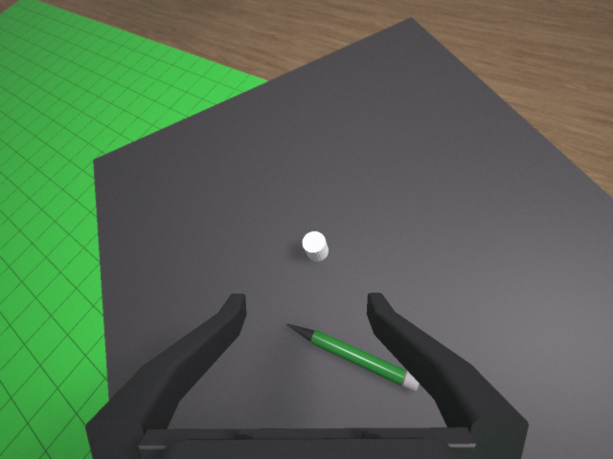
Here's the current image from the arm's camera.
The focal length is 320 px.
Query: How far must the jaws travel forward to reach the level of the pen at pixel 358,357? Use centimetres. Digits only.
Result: 3.0
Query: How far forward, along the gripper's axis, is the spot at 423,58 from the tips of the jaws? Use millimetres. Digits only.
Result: 228
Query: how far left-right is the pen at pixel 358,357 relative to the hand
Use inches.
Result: right by 1.4
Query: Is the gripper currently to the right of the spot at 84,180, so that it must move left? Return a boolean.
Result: True
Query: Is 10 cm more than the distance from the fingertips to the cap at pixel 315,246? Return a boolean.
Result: True
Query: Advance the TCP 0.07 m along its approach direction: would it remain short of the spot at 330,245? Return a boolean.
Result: True
